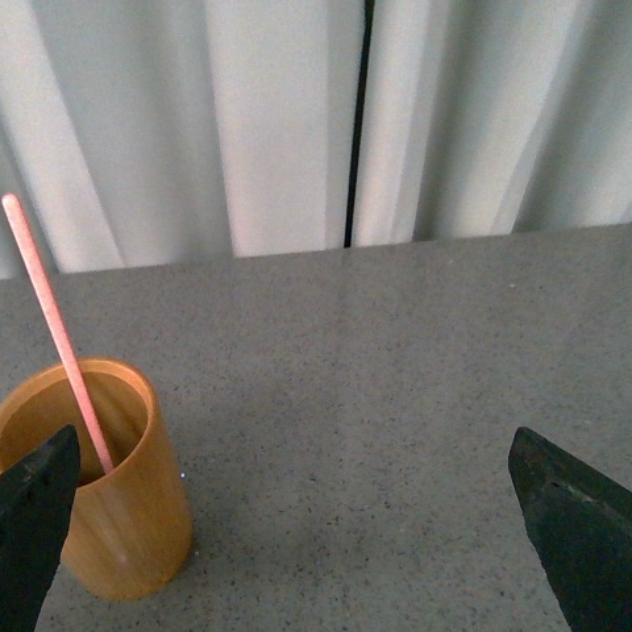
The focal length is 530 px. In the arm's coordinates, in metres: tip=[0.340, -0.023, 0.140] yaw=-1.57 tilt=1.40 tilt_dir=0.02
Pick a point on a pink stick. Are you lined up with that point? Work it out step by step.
Pink stick: at (11, 203)
Going straight down, the gripper lands: below the image
Offset right in the image: about -0.118 m
Offset up in the image: about 0.156 m
Image right, in the arm's axes = (cos(yaw), sin(yaw)) = (cos(-1.57), sin(-1.57)) = (0.001, -1.000)
Image up, in the arm's axes = (-sin(yaw), cos(yaw)) = (1.000, 0.001)
Move = offset right * image right + offset up * image up = -0.118 * (0.001, -1.000) + 0.156 * (1.000, 0.001) = (0.156, 0.118) m
Goal = tip + move = (0.340, -0.023) + (0.156, 0.118) = (0.496, 0.095) m
Distance to move = sqrt(0.156^2 + 0.118^2) = 0.196 m
Lined up (within 0.02 m)? 0.196 >= 0.02, so no
